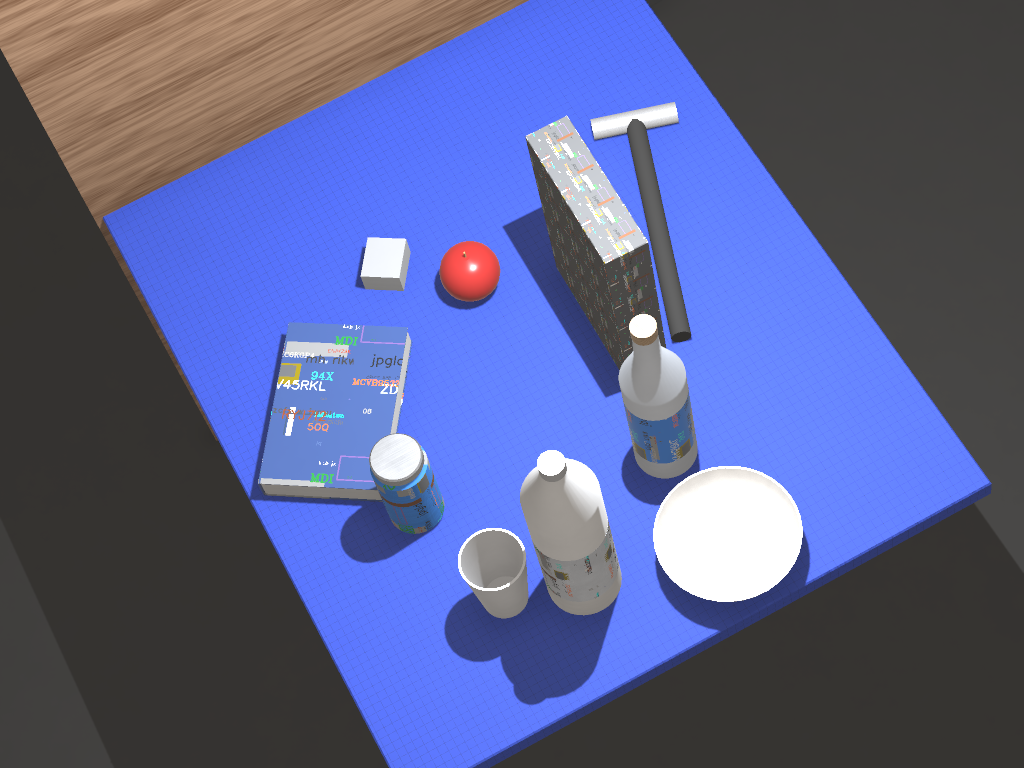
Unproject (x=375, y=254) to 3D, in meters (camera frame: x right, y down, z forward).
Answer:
(-0.171, -0.163, 3.000)

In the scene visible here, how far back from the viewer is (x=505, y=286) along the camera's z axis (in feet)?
9.81

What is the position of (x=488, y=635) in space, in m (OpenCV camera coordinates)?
(-0.027, 0.291, 2.770)

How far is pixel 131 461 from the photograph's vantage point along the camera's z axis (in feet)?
12.10

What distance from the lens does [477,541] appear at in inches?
107.21

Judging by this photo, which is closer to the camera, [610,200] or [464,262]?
[610,200]

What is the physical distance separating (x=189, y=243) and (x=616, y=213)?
678mm

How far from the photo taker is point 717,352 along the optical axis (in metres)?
2.90

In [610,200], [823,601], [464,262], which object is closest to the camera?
[610,200]

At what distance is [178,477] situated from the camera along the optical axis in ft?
12.02

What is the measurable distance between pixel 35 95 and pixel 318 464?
56.1 centimetres

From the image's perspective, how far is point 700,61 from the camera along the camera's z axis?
389.2 centimetres

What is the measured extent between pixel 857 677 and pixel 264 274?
102.2cm

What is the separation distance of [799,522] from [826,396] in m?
0.20

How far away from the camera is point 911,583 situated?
3415 millimetres

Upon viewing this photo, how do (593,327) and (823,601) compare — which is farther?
(823,601)

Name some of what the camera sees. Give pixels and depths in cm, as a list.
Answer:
- box (593, 237): 265.8 cm

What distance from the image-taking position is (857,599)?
3415 mm
